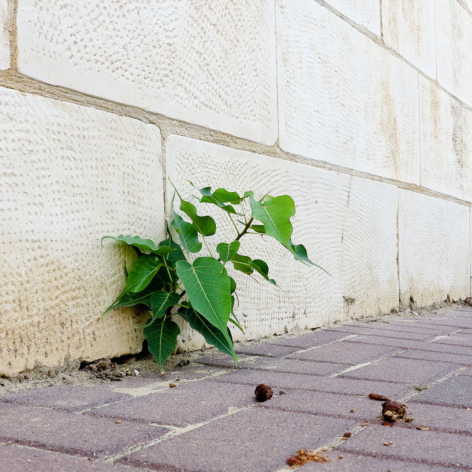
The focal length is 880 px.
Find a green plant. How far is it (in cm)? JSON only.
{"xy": [201, 274], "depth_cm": 87.9}
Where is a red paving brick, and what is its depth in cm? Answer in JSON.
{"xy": [240, 445], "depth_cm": 66.6}
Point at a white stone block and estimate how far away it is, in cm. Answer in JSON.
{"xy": [319, 225], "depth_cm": 126.5}
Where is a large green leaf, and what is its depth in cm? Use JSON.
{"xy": [207, 289], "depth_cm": 87.0}
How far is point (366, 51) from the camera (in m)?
1.441
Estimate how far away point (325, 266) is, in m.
1.283
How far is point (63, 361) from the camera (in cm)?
86.9
